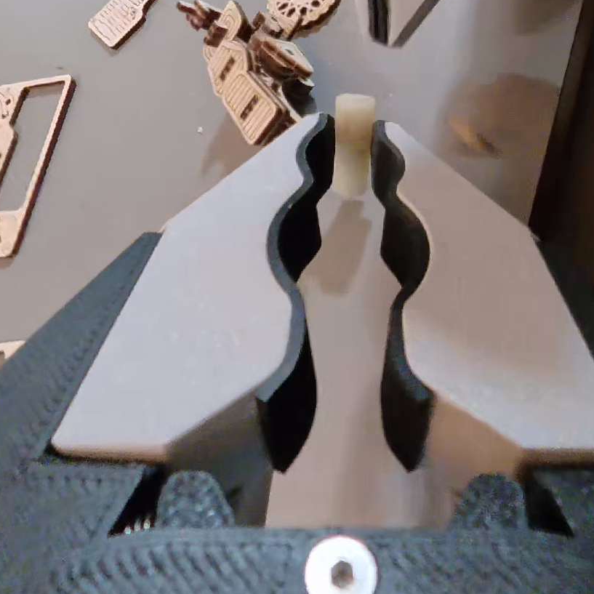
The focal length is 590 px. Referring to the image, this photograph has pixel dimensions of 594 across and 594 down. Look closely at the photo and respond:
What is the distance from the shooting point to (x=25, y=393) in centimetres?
7.7

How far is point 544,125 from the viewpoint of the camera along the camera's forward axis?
17.2 centimetres

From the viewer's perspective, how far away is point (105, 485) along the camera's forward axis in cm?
6.8

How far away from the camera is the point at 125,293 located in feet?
0.288

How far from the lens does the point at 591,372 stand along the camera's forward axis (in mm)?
73

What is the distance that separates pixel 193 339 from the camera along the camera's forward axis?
0.267ft

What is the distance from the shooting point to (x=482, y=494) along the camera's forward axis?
0.207 feet
